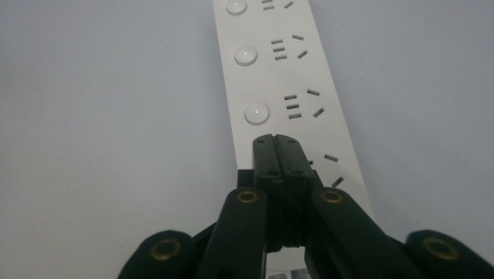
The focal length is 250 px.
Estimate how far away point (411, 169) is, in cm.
16.7
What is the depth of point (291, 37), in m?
0.166
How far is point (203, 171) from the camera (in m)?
0.175
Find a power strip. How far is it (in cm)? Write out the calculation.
Location: (283, 101)
Opposite edges: (232, 126), (335, 95)
Span in pixels = √((335 − 232)² + (126 − 95)²) = 108 px
True span ≈ 6.4 cm
Depth = focal length × true span ÷ span in pixels = 250 × 6.4 ÷ 108 = 14.8 cm
